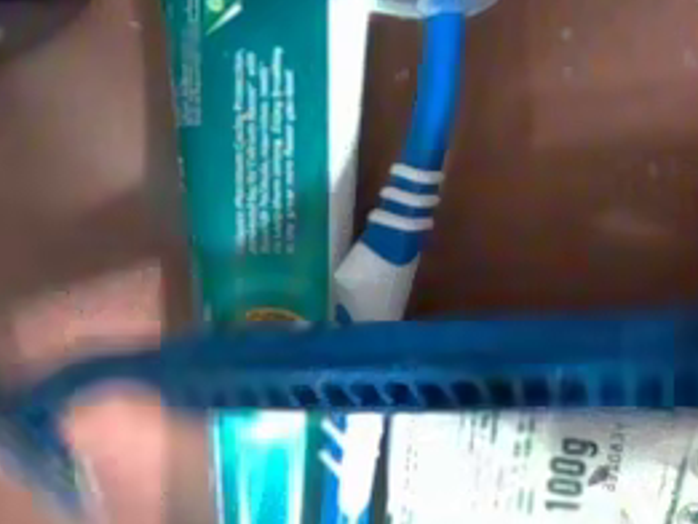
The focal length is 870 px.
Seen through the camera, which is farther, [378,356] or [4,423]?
[4,423]

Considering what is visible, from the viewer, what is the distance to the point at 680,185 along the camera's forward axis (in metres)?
0.14

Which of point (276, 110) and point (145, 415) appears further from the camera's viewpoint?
point (145, 415)

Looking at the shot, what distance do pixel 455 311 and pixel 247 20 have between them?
0.187 feet

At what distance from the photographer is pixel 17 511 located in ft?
0.53

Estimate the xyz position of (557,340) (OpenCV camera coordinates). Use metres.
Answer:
(0.028, 0.011, 0.115)

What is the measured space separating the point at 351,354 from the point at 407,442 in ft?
0.05

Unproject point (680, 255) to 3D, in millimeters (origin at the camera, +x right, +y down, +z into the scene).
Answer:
(55, -1, 140)

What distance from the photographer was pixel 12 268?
15.2 centimetres

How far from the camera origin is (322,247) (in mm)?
133

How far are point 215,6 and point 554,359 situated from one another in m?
0.07

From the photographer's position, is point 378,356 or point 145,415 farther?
point 145,415

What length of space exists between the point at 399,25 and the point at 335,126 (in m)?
0.02

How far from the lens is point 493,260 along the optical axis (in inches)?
5.63

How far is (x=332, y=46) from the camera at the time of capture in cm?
13.1

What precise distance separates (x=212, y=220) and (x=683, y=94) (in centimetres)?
7.6

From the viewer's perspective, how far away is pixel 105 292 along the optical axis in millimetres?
151

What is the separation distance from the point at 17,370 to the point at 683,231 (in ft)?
0.38

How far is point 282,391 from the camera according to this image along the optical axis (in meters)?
0.12

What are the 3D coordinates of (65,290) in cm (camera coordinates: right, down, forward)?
(-4.8, 0.5, 15.1)

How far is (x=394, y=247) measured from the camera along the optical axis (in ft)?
0.42
